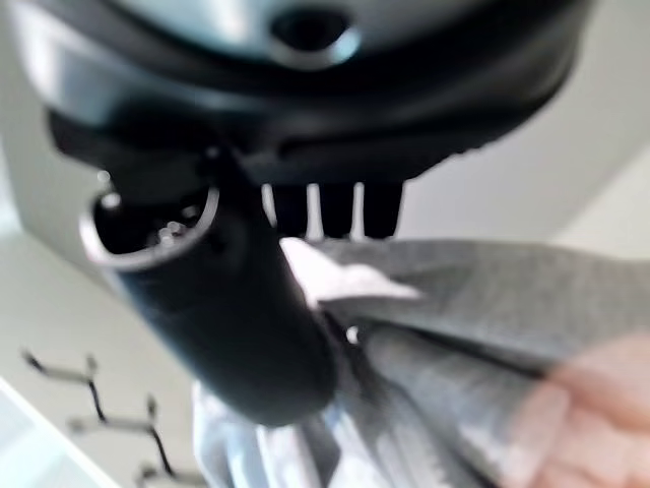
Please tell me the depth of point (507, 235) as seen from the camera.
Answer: Roughly 63.8 centimeters
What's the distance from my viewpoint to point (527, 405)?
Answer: Roughly 7.2 centimeters
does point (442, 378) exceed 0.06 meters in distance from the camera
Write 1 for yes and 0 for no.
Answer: 1
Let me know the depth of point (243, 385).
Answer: Roughly 7.4 centimeters
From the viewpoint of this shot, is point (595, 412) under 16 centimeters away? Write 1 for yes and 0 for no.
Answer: 1
